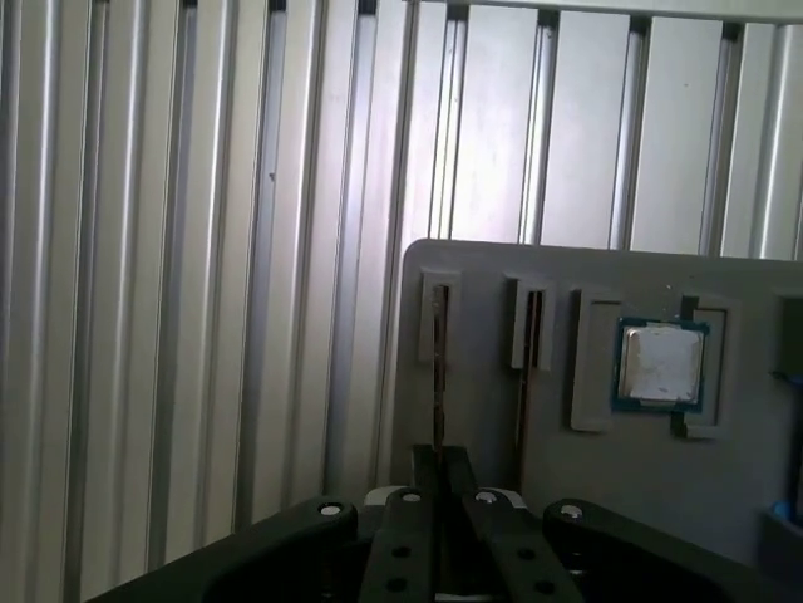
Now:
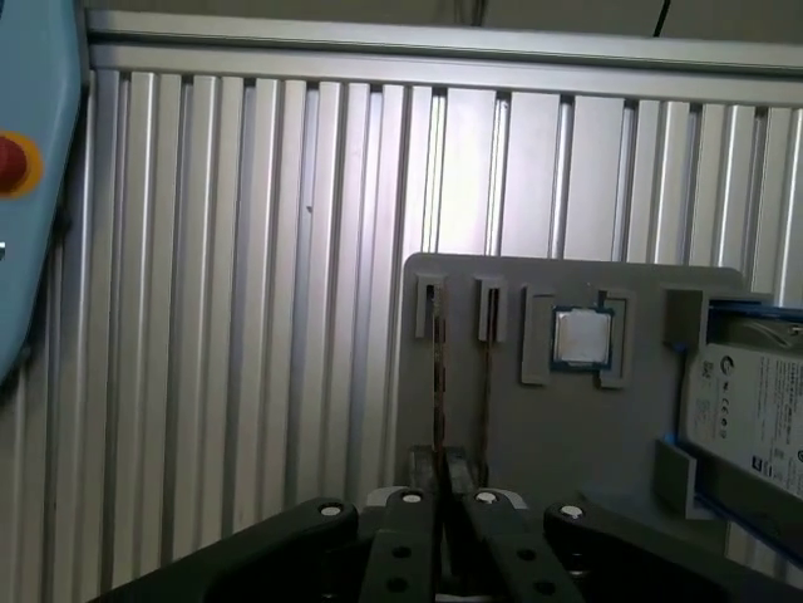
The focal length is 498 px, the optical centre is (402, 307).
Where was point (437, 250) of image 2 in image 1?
[450, 236]
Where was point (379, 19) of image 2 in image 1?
out of view
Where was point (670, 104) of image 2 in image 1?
[790, 30]
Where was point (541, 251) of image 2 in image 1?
[599, 241]
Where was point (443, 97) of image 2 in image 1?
[462, 19]
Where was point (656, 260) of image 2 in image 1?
[764, 256]
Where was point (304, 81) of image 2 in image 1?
out of view
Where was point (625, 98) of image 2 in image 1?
[724, 21]
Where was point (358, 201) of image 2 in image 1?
[339, 165]
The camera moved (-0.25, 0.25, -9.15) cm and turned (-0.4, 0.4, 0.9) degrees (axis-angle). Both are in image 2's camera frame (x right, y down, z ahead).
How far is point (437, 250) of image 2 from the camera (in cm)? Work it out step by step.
Same point in image 1: (450, 236)
Lens distortion: small
With the camera's turn undone = (450, 236) rotated by (0.4, -0.4, -0.9) degrees = (445, 232)
Parallax in y = 232 − 250 = -18 px
Pixels from centre = 232 − 307 = -75 px
Depth = (focal length × move down − pixels from centre × move ahead) / parallax = (498 × 0.25 − (-75) × (-9.15)) / (-18) = (124.5 − 686.25) / (-18) = -561.75 / (-18) = 31.2 cm
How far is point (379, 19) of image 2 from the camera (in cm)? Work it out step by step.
Same point in image 1: out of view, so can't triangulate
Estimated depth ≈ 30.8 cm
